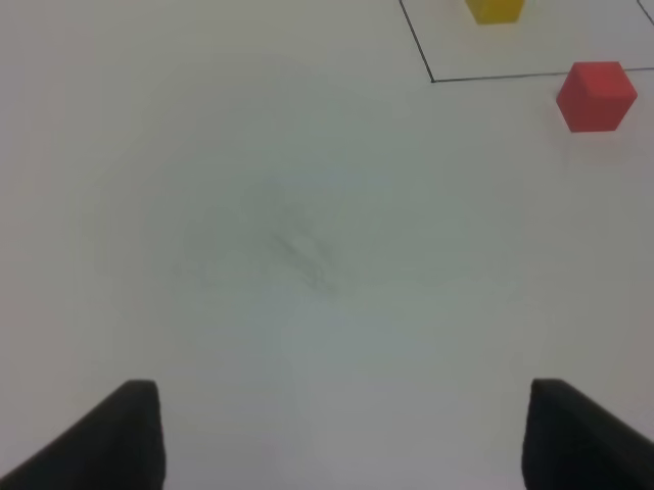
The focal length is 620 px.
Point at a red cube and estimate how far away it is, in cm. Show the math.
Location: (597, 96)
Edge pixels: (595, 63), (597, 131)
Apparent size = √((597 - 595)² + (131 - 63)²) = 68 px
Real size ≈ 4.9 cm
Depth = focal length · real size / apparent size = 620 · 4.9 / 68 = 44.7 cm
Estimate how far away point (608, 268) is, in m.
0.395
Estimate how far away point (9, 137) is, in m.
0.405
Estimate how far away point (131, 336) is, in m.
0.338
